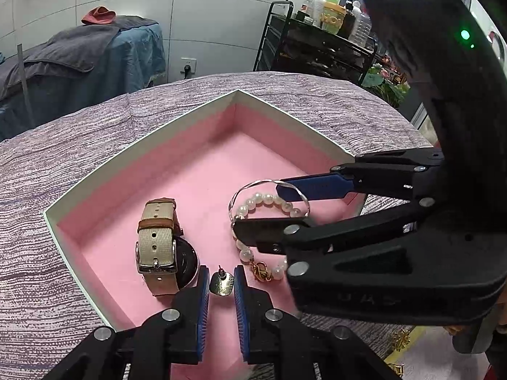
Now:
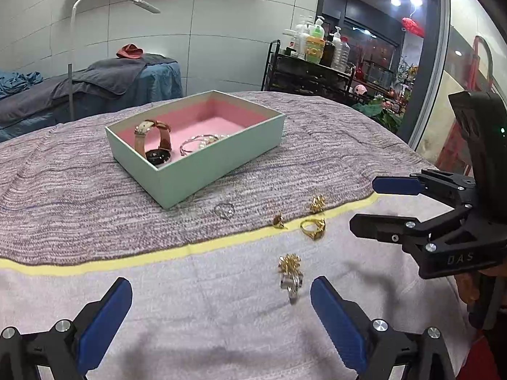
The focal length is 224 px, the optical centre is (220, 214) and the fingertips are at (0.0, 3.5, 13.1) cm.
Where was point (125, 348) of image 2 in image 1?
out of view
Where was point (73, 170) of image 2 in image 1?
[21, 283]
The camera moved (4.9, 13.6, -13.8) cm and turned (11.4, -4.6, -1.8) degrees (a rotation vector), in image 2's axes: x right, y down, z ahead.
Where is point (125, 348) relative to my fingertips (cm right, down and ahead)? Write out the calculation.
Same point in image 1: out of view, so can't triangulate
Depth by eye ≈ 11.4 cm
Right of the camera ≈ -6.0 cm
Down from the camera ≈ 8.5 cm
From the fingertips = (right, down, depth) − fingertips = (-6.0, 8.5, 11.4) − (0.0, 3.5, 13.1) = (-6.0, 5.0, -1.7) cm
Would closing now pinch that exact spot? no
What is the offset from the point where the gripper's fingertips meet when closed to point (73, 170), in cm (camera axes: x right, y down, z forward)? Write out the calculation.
Same point in image 1: (21, 283)
Lens distortion: too large to triangulate
Depth by eye ≈ 25.8 cm
Right of the camera ≈ -20.3 cm
Down from the camera ≈ -6.0 cm
From the fingertips = (right, down, depth) − fingertips = (-20.3, -6.0, 25.8) − (0.0, 3.5, 13.1) = (-20.3, -9.5, 12.7) cm
Would closing now pinch that exact spot? no
